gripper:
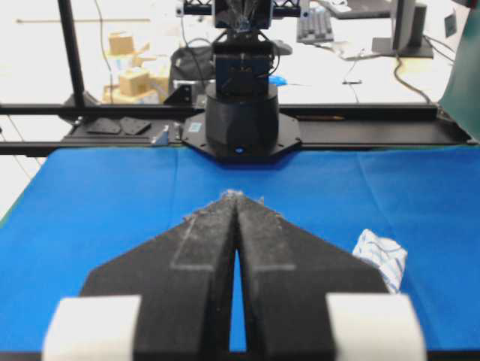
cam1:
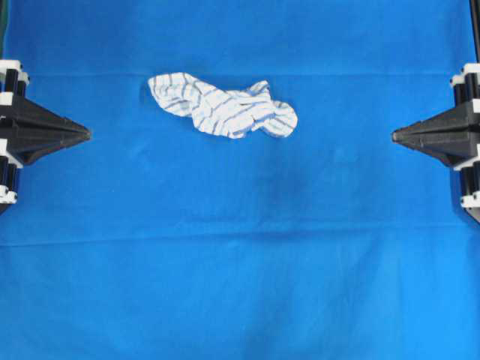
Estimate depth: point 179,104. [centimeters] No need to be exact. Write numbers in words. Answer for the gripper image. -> Ninety-three centimetres.
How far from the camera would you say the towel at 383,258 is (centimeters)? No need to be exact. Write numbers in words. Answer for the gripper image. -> Fifty-three centimetres.
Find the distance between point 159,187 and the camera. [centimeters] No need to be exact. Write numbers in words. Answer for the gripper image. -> Seventy-one centimetres.
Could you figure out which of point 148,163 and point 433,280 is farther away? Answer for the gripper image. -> Point 148,163.
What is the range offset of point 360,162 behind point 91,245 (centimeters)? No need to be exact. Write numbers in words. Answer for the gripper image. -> Nineteen centimetres.
